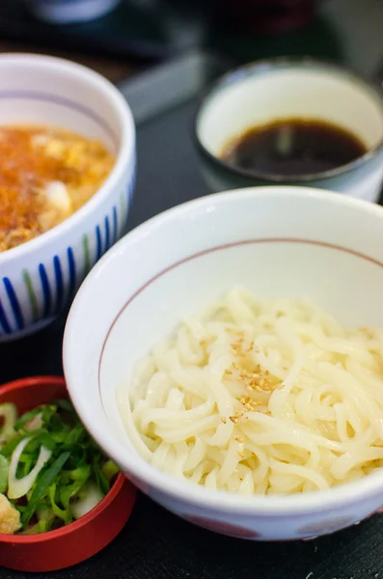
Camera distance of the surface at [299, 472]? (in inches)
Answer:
Approximately 12.0 inches.
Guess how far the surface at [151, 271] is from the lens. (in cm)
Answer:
35.0 centimetres, roughly.
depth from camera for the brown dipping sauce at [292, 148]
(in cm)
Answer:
It's about 43.6 centimetres away.
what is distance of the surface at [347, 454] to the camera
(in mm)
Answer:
Its depth is about 308 millimetres.
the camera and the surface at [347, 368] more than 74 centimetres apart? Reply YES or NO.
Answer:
NO
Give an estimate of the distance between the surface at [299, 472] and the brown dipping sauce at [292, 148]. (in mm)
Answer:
Looks like 180 millimetres.
